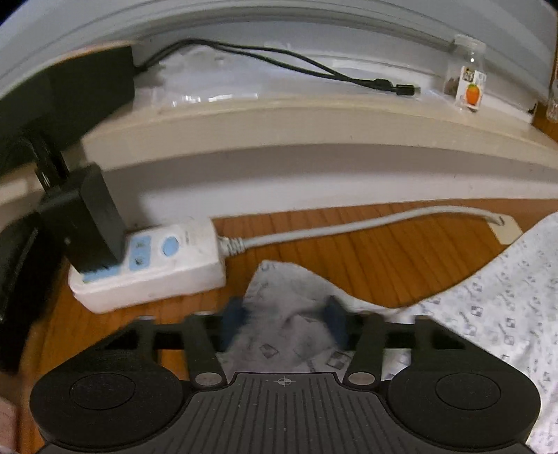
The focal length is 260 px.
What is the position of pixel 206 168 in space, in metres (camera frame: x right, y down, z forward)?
(-0.065, -0.056, 0.204)

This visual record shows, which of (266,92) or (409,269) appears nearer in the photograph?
(266,92)

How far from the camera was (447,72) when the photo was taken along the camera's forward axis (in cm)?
21.8

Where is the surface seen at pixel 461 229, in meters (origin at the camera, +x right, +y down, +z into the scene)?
(0.189, -0.008, 0.234)

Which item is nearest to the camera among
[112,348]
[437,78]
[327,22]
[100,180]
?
[112,348]

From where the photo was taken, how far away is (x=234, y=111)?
13.3 cm

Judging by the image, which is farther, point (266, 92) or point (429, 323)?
point (266, 92)

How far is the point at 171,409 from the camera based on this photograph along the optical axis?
45 millimetres

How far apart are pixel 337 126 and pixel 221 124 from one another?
0.069 m

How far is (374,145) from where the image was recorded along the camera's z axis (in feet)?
0.705

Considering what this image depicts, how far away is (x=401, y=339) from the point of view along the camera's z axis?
3.26 inches

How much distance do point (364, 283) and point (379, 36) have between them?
0.800 ft

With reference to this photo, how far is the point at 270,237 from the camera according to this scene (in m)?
0.211

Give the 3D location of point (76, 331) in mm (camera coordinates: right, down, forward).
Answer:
(-157, 71, 138)

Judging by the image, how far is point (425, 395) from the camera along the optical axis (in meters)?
0.048

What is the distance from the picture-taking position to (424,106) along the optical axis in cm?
17.0

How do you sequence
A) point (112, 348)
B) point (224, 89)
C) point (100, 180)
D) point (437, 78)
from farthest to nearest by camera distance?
point (437, 78) > point (224, 89) > point (100, 180) > point (112, 348)

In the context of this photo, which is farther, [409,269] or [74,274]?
[409,269]

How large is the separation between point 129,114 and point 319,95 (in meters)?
0.128

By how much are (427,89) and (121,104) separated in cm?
30.1

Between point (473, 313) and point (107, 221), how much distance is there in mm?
256

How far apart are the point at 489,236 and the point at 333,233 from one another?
0.622 ft

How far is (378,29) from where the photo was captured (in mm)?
188
